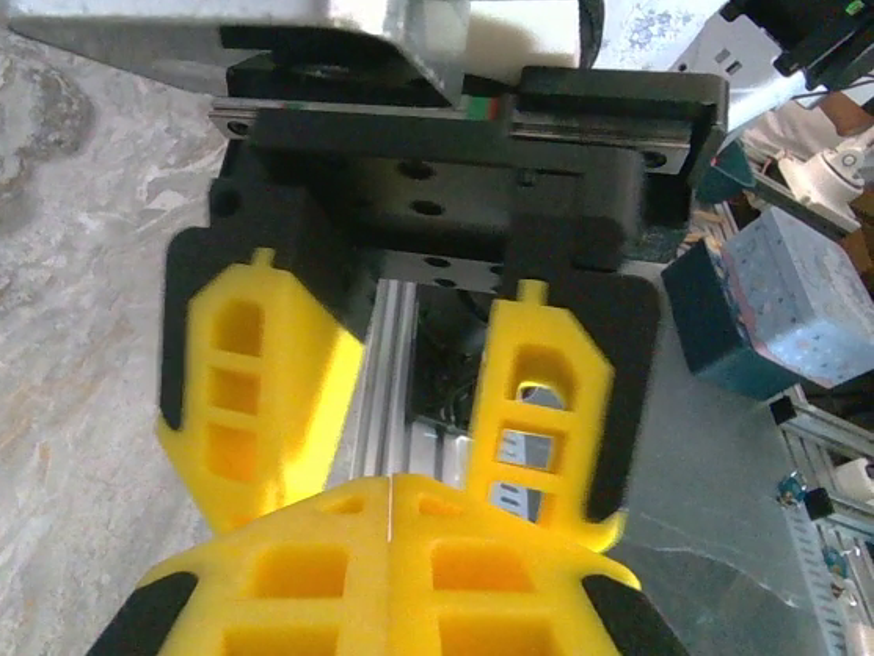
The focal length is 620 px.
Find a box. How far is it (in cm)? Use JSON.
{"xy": [802, 298], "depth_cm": 63.5}
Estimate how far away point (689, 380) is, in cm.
71.5
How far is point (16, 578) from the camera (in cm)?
32.8
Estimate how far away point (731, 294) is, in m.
0.714
